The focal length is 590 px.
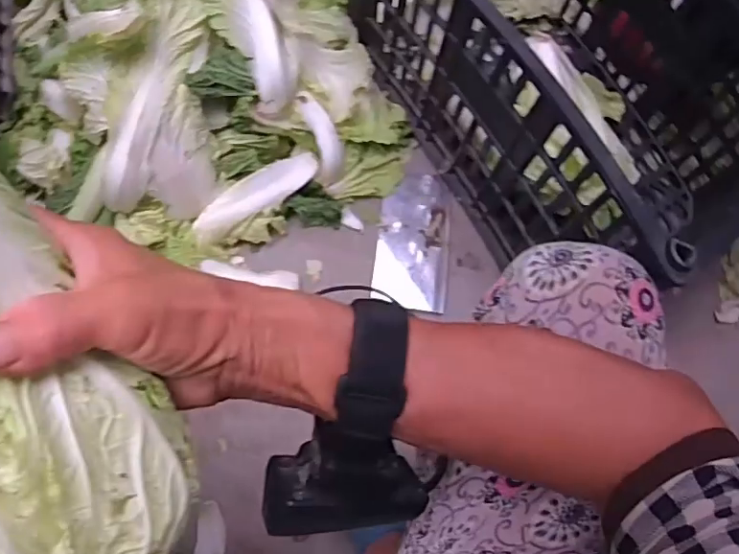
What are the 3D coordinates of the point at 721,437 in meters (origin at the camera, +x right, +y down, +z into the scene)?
(0.170, 0.070, 0.233)

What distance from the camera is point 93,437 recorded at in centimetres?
18.4

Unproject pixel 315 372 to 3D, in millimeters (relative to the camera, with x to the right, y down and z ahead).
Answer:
(-21, 37, 228)

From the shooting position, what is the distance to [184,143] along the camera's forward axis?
2.040 ft

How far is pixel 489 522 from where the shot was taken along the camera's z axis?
0.32 meters

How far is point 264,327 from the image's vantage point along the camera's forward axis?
0.22 meters

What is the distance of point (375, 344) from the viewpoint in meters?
0.23

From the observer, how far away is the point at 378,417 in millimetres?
233

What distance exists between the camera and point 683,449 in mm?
226

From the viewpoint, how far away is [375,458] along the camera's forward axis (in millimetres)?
239

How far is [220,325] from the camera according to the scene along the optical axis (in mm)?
210

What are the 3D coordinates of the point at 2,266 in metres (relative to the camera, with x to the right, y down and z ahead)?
(-0.123, -0.004, 0.172)
